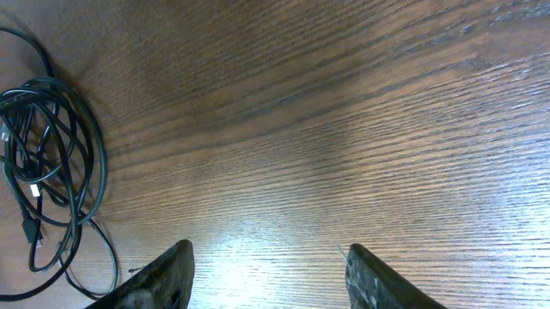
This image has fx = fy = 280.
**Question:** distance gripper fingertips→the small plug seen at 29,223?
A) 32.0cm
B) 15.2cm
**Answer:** A

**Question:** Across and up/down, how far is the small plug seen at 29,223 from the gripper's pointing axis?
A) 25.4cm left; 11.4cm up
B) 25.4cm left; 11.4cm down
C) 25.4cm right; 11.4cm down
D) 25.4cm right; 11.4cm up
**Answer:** B

